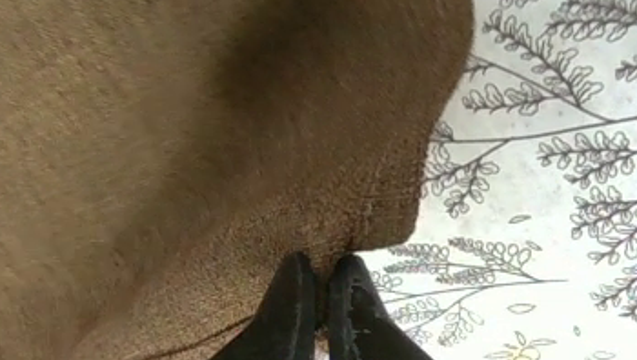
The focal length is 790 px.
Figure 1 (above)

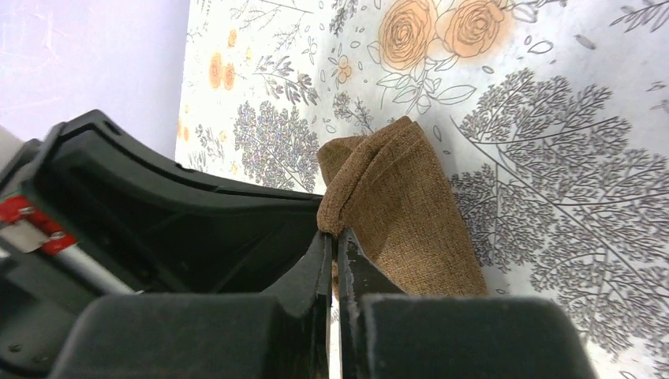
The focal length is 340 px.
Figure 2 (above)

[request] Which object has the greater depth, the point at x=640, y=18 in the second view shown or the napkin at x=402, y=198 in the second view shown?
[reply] the napkin at x=402, y=198 in the second view shown
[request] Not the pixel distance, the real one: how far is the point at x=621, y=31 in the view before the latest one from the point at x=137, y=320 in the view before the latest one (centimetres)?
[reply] 13.8cm
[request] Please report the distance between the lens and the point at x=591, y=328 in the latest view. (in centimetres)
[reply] 13.0cm
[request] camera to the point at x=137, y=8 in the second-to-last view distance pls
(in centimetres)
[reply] 17.6cm
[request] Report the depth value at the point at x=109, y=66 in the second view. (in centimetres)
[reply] 46.5cm
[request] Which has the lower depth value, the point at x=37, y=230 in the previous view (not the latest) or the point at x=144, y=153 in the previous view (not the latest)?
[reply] the point at x=144, y=153 in the previous view (not the latest)
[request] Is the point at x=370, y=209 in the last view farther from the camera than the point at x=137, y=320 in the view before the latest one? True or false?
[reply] false
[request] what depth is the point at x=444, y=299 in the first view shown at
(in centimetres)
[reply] 20.0cm
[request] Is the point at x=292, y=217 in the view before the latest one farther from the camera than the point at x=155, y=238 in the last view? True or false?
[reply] true
